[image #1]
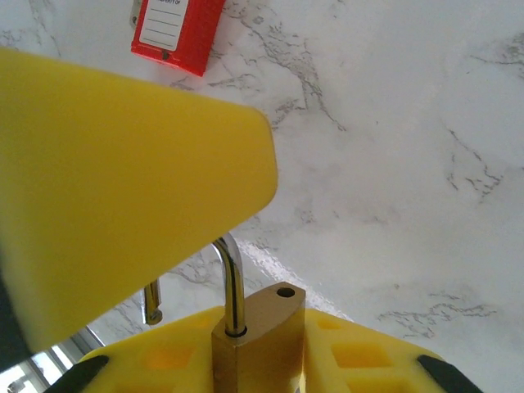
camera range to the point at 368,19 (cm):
13.8
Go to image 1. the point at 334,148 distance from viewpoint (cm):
14.8
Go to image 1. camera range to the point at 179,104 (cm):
4.1
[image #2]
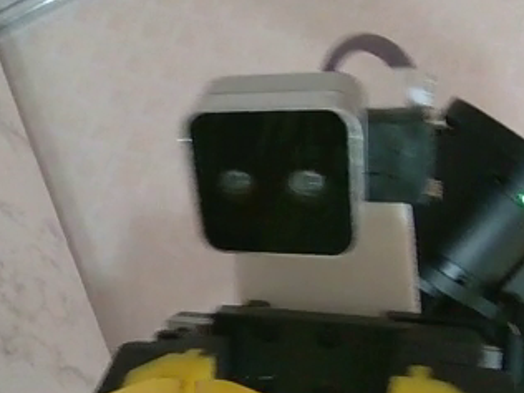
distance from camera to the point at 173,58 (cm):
83.7
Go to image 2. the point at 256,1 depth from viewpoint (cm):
84.4
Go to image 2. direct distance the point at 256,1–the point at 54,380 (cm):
54.0
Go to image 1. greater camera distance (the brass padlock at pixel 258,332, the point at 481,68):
point at 481,68
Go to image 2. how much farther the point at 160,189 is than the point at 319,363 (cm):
63.0
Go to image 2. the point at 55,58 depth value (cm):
85.3
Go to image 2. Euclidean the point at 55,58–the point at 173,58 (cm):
16.4
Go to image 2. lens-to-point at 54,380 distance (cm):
53.2
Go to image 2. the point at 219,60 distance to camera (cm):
83.2
